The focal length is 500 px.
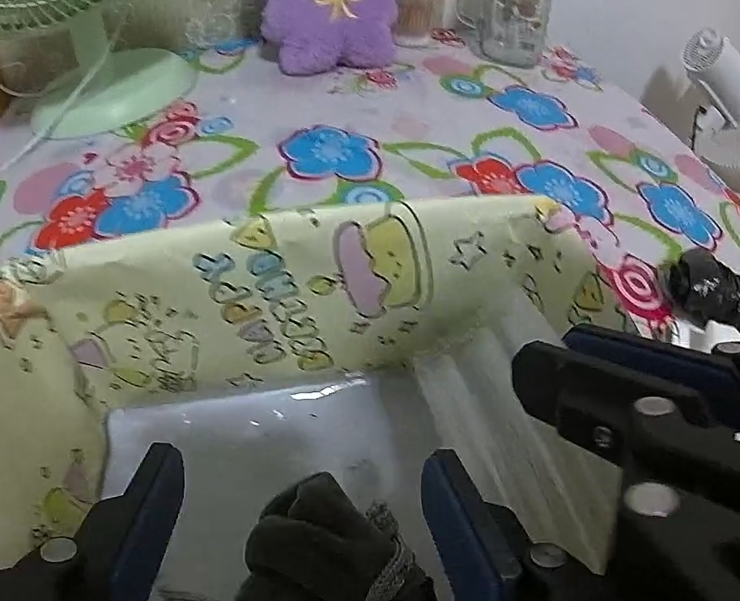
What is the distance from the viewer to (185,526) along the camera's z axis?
6.57 inches

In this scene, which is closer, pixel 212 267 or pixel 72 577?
pixel 72 577

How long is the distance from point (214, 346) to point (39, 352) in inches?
2.48

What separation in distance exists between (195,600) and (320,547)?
0.058m

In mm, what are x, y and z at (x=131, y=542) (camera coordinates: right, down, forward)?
(-40, 42, 71)

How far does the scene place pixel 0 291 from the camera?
125 millimetres

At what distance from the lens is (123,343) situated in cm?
16.0

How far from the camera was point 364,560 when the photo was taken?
13.4 centimetres

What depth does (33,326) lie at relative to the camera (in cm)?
13.4

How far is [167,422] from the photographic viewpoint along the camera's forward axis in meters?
0.191

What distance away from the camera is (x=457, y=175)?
34.4 cm

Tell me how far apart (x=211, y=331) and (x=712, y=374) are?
151 mm

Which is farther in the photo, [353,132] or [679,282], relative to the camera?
[353,132]

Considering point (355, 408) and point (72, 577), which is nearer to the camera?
point (72, 577)

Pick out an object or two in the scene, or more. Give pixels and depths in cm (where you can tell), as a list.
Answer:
- glass jar (516, 4)
- yellow cartoon-print fabric bin (261, 287): 15.8 cm

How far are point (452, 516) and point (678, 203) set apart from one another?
384mm

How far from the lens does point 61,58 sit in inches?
17.83

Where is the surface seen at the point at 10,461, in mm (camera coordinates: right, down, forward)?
(-100, 45, 109)
